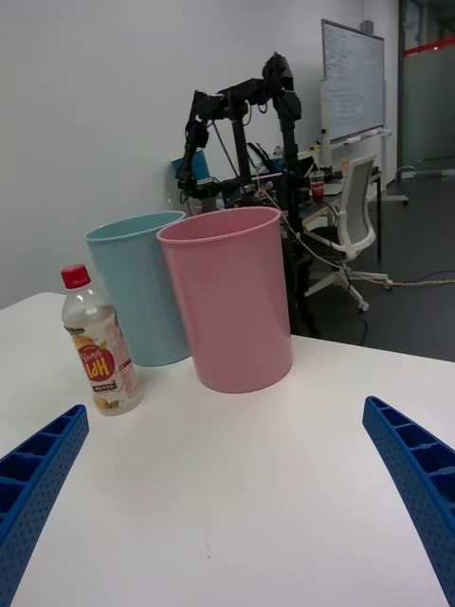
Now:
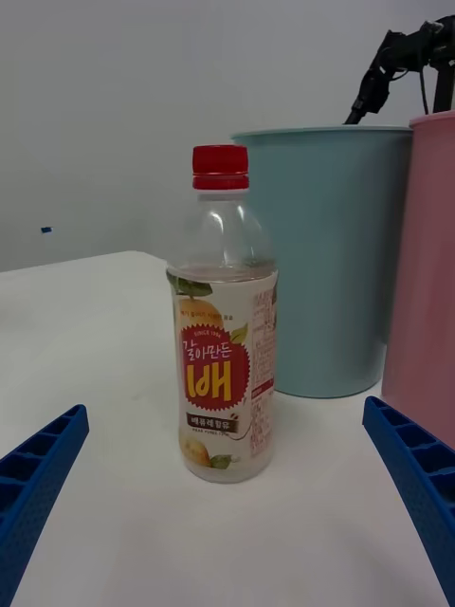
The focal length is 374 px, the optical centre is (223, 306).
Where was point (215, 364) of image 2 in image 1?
[97, 360]
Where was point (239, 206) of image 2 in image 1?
[88, 290]
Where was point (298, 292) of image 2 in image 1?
[139, 312]
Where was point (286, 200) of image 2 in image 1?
[118, 270]
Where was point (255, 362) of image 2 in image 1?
[115, 354]
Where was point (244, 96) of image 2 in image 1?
[107, 127]
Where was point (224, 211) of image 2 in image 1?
[82, 294]
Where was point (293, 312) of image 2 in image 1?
[140, 323]
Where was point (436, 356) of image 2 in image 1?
[193, 331]
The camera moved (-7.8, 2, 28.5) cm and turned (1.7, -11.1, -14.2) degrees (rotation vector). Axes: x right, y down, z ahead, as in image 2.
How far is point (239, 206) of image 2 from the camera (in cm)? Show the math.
Same point in image 1: (88, 290)
Lens distortion: small
Without the rotation = (88, 290) rotated by (-1.7, 11.1, 14.2) degrees = (171, 279)
Shift in y = 279 - 206 = 73 px
Pixels from centre = 279 - 306 = -27 px
Depth = (focal length × move down - pixels from centre × move ahead) / shift = (374 × 2 - (-27) × 28.5) / 73 = (748 - (-769.5)) / 73 = 1517.5 / 73 = 20.8 cm
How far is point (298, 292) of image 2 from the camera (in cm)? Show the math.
Same point in image 1: (139, 312)
Lens distortion: small
Without the rotation = (139, 312) rotated by (-1.7, 11.1, 14.2) degrees = (212, 311)
Shift in x = 212 - 298 = -86 px
Pixels from centre = 212 - 223 = -11 px
Depth = (focal length × move right - pixels from centre × move ahead) / shift = (374 × (-7.8) - (-11) × 28.5) / (-86) = (-2917.2 - (-313.5)) / (-86) = -2603.7 / (-86) = 30.3 cm
